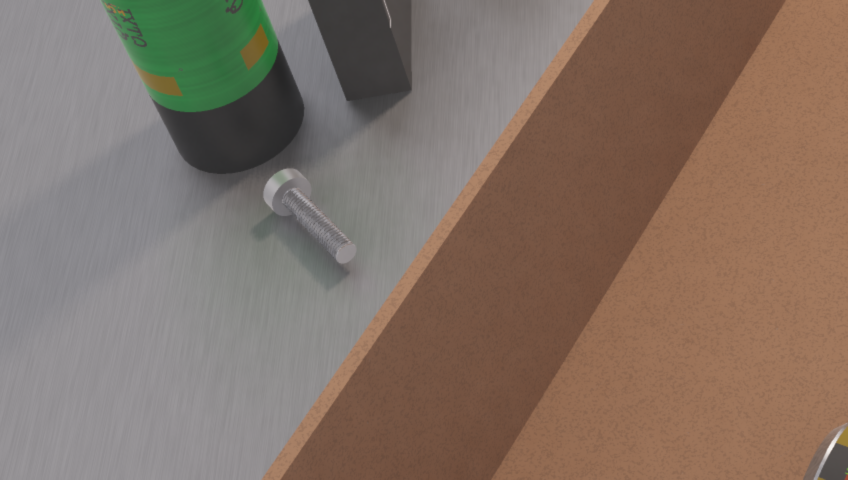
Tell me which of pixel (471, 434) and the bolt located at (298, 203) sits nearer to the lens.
Pixel (471, 434)
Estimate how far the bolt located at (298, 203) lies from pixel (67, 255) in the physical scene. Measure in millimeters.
109 millimeters
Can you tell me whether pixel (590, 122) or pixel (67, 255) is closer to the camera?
Pixel (590, 122)
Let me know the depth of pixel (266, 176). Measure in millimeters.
696 millimeters
